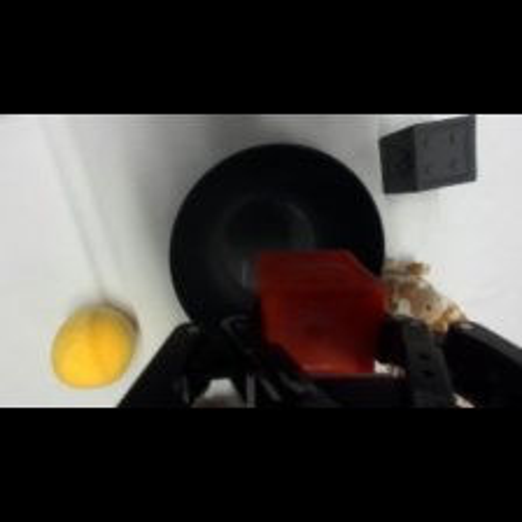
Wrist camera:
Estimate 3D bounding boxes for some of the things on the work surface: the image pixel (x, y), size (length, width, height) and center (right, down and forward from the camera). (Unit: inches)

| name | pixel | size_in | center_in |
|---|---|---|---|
| yellow ball | [92, 350] | [2.5, 2.2, 2.2] | [-5.7, 2.9, 10.1] |
| black block | [422, 157] | [2.3, 2.1, 2.2] | [5.9, -3.7, 10.4] |

